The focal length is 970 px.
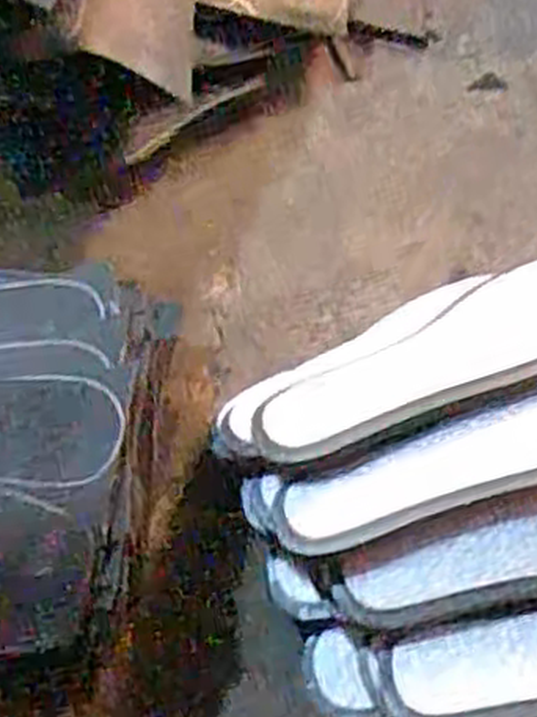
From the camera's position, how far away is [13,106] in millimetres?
680

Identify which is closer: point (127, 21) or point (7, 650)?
point (7, 650)

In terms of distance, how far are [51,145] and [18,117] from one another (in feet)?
0.11

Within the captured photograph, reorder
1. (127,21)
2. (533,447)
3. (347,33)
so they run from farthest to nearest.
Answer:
(347,33) > (127,21) > (533,447)

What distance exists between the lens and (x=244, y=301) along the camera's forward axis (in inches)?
27.43

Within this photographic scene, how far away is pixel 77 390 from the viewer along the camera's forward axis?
22.25 inches

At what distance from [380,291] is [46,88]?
27.6 cm

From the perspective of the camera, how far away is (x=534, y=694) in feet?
1.60

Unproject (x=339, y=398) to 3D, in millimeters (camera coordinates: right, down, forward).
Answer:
(41, 24, 563)

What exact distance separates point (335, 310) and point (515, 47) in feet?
1.02

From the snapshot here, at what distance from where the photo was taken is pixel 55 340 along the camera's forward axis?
58.0cm

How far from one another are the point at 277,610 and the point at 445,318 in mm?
201

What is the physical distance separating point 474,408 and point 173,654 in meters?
0.23

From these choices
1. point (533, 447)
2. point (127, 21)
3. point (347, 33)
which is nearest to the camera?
point (533, 447)

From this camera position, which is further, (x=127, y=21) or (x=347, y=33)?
(x=347, y=33)

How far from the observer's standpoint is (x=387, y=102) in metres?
0.81

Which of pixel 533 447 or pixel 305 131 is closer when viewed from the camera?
pixel 533 447

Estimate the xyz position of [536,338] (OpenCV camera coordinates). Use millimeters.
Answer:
(152, -10, 557)

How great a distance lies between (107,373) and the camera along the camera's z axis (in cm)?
57.0

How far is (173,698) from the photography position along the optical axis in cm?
55.6

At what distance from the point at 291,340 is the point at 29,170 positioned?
0.23 metres

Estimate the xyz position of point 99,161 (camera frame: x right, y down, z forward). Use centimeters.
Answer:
(-12.4, -14.4, 72.3)

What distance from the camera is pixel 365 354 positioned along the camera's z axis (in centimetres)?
58.4
